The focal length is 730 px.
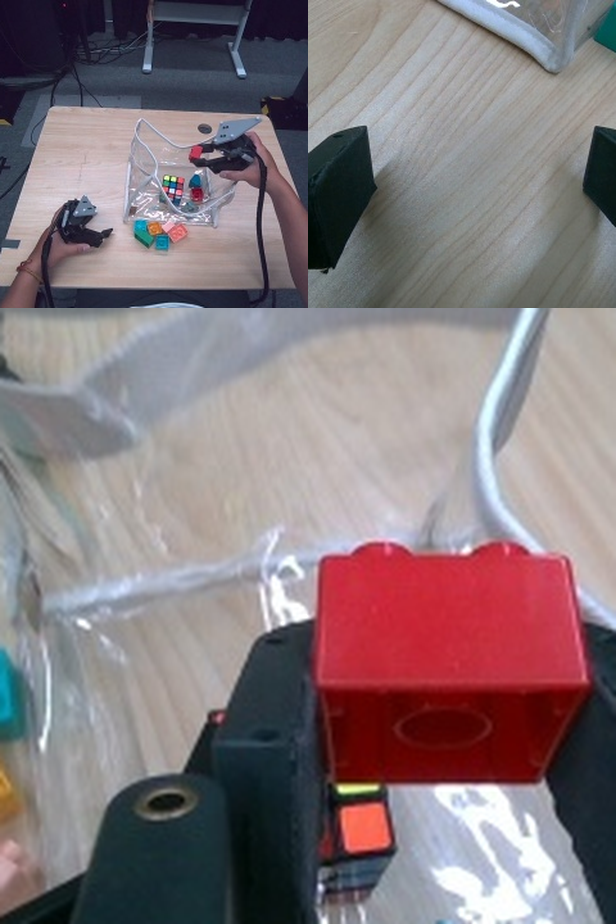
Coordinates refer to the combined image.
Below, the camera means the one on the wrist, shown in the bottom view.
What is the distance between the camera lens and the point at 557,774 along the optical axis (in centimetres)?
9.1

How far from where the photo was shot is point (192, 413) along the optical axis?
1.319ft

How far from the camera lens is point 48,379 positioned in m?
0.401

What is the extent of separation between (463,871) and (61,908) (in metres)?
0.240

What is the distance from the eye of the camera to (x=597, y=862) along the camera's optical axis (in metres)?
0.079

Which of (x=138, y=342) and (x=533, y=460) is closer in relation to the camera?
(x=138, y=342)

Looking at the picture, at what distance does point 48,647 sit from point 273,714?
10.19 inches

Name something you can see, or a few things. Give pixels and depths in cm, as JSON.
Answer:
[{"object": "red brick", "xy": [450, 668], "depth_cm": 8.2}]

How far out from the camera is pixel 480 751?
3.61 inches

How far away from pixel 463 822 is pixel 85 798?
0.147 m

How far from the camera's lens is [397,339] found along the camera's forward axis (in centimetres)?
45.3

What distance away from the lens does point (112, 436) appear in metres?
0.183

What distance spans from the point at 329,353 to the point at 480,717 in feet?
1.281

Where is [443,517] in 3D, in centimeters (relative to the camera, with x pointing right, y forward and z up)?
(7.0, 37.3, 5.1)

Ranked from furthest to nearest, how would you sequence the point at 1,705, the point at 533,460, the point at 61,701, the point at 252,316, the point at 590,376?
the point at 590,376 → the point at 533,460 → the point at 61,701 → the point at 1,705 → the point at 252,316

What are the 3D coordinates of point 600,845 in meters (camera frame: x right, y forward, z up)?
(0.033, 0.078, -0.026)

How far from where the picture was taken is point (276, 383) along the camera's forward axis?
0.421 metres

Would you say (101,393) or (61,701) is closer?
(101,393)
